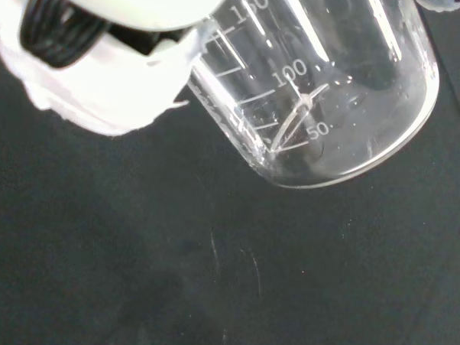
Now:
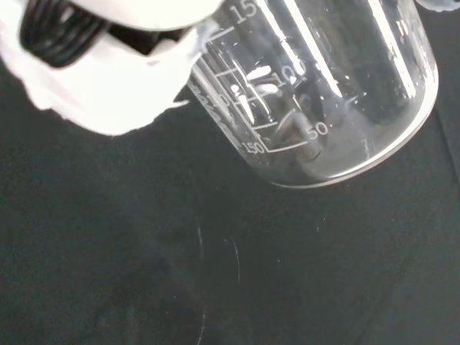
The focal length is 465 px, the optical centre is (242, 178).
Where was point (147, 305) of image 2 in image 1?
[160, 326]
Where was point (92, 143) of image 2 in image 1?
[89, 148]
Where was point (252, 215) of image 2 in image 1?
[270, 222]
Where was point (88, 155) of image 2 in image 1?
[84, 162]
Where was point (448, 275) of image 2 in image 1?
out of view
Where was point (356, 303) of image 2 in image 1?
[392, 315]
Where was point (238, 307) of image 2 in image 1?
[262, 325]
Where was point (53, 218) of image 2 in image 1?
[49, 232]
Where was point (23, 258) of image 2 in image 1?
[17, 277]
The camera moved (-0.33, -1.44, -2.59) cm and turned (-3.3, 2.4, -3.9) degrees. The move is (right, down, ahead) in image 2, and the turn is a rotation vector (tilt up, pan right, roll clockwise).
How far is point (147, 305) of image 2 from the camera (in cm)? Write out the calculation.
Match in image 1: (160, 326)
Lens distortion: small
Without the rotation = (160, 326) rotated by (3.3, -2.4, 3.9) degrees = (132, 292)
Parallax in x = 132 - 147 = -15 px
Pixels from centre = 132 - 242 = -110 px
Depth = (focal length * move right - pixels from centre * move ahead) / parallax = (465 * (-0.33) - (-110) * (-2.59)) / (-15) = (-153.45 - 284.9) / (-15) = -438.35 / (-15) = 29.2 cm
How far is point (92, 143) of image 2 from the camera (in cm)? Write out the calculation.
Match in image 1: (89, 148)
Lens distortion: small
Without the rotation = (89, 148) rotated by (3.3, -2.4, 3.9) degrees = (69, 109)
Parallax in y = 109 - 143 = -34 px
Pixels from centre = 109 - 178 = -69 px
Depth = (focal length * move down - pixels from centre * move ahead) / parallax = (465 * (-1.44) - (-69) * (-2.59)) / (-34) = (-669.6 - 178.71) / (-34) = -848.31 / (-34) = 25.0 cm
